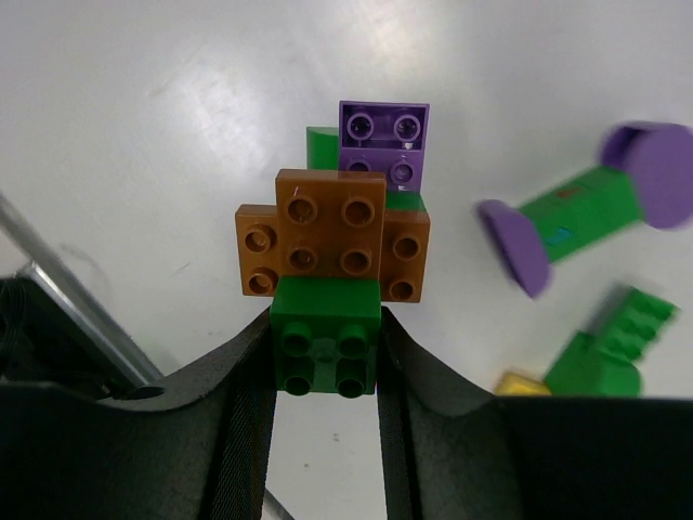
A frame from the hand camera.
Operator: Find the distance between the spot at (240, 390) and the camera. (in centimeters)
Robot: 9.1 cm
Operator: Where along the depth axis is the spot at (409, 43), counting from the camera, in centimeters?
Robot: 23.9 cm
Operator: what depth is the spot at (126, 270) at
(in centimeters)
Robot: 29.4 cm
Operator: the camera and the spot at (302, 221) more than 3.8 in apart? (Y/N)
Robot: Y
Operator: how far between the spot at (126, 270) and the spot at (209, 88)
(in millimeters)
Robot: 138 mm
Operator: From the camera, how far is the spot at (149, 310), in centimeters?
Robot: 30.5 cm
